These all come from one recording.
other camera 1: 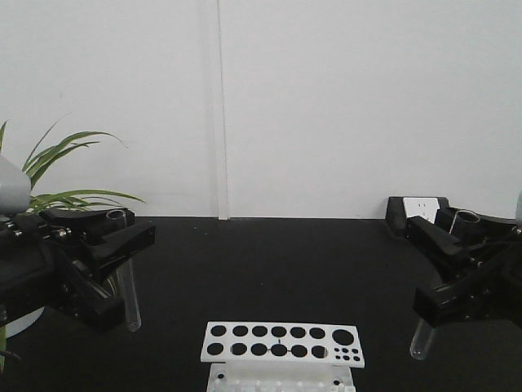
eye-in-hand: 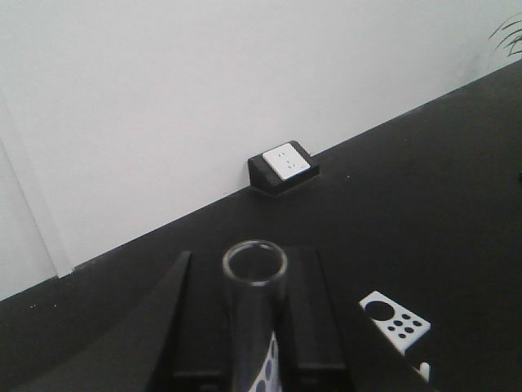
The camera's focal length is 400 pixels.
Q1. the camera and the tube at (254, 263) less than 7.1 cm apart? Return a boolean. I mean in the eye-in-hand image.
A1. false

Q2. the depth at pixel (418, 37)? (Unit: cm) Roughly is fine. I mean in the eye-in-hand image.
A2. Close to 119 cm.

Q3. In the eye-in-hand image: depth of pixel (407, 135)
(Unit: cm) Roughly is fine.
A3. About 110 cm from the camera.

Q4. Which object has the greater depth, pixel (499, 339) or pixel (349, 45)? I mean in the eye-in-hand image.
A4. Pixel (349, 45).

